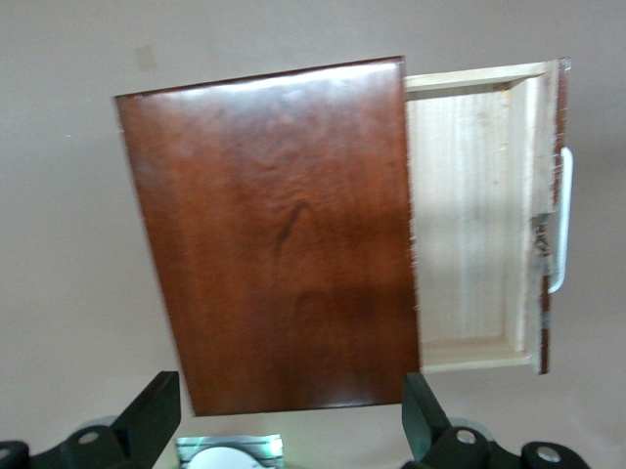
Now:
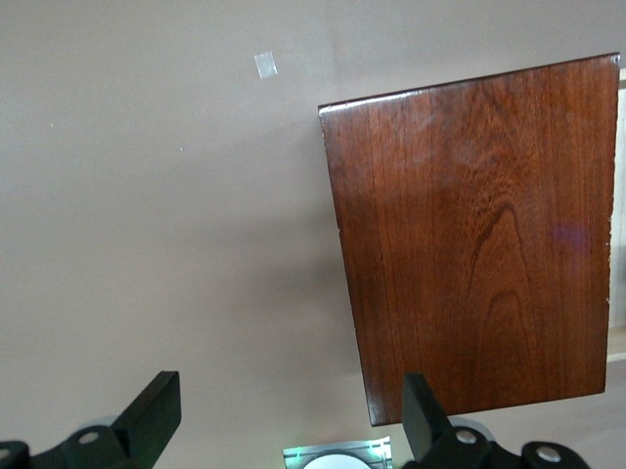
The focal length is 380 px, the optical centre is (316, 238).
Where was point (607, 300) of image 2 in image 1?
[415, 308]
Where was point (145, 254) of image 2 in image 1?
[36, 236]
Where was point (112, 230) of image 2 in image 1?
[5, 210]
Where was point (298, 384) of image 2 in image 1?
hidden
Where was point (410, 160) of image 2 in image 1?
[205, 154]
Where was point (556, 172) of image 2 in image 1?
[350, 173]
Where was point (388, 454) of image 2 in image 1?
[279, 452]
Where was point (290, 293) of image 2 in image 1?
hidden
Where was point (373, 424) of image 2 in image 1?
[193, 414]
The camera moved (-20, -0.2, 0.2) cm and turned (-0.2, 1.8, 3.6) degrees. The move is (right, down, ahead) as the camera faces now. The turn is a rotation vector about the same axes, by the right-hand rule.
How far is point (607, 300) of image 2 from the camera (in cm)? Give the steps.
Same point in image 1: (415, 308)
Lens distortion: small
With the camera's turn undone = (415, 308) rotated by (0.2, -1.8, -3.6) degrees = (406, 300)
Disparity in x = 406 - 607 = -201 px
Pixels from centre = 406 - 316 = 90 px
Depth = (focal length · move right - pixels from centre · move ahead) / disparity = (380 · (-20) - 90 · 0.2) / (-201) = (-7600 - 18) / (-201) = -7618 / (-201) = 37.9 cm
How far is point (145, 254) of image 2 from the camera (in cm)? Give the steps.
Same point in image 1: (36, 236)
Lens distortion: small
With the camera's turn undone = (36, 236) rotated by (0.2, -1.8, -3.6) degrees = (18, 253)
Disparity in x = 18 - 145 = -127 px
Pixels from centre = 18 - 316 = -298 px
Depth = (focal length · move right - pixels from centre · move ahead) / disparity = (380 · (-20) - (-298) · 0.2) / (-127) = (-7600 - (-59.6)) / (-127) = -7540.4 / (-127) = 59.4 cm
